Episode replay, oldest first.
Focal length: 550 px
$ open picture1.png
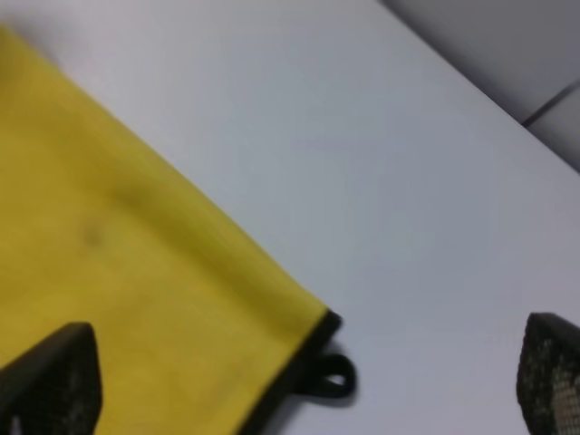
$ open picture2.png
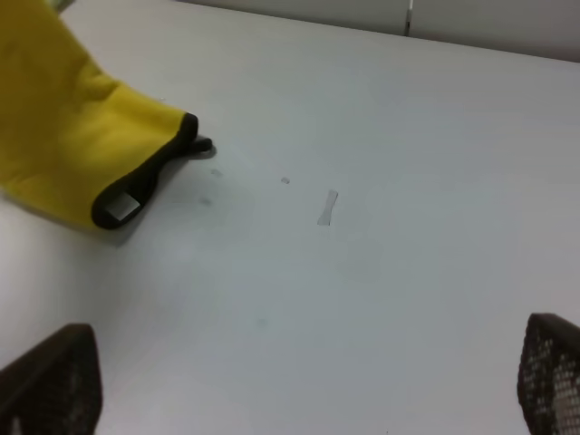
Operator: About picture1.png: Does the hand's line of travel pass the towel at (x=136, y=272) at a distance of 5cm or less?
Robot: no
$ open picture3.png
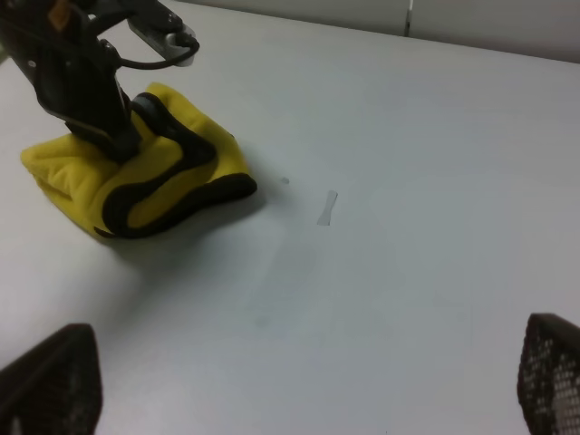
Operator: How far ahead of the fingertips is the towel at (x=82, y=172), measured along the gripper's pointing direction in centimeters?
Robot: 31.1cm
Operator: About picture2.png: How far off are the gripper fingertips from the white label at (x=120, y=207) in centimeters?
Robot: 38.2cm
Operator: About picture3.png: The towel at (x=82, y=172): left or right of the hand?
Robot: left
